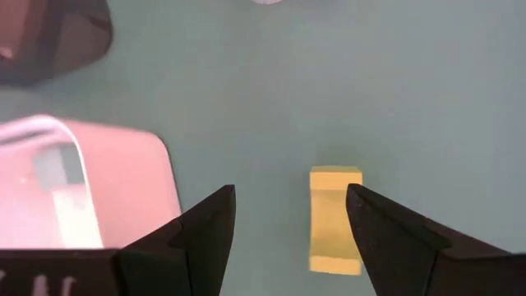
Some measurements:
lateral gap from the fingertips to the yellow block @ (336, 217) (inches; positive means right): 1.3
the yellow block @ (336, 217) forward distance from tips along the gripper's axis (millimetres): 39
